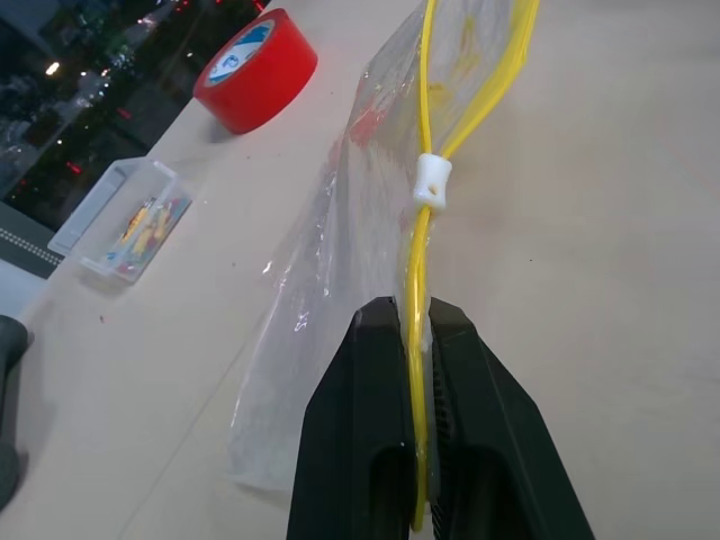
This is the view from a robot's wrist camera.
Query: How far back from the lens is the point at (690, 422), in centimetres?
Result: Close to 10.5 cm.
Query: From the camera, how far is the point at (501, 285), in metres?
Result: About 0.154 m from the camera.
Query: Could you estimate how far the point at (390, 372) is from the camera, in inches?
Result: The depth is 2.6 in.
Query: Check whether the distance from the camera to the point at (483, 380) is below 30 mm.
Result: No
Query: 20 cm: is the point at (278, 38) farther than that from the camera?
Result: Yes
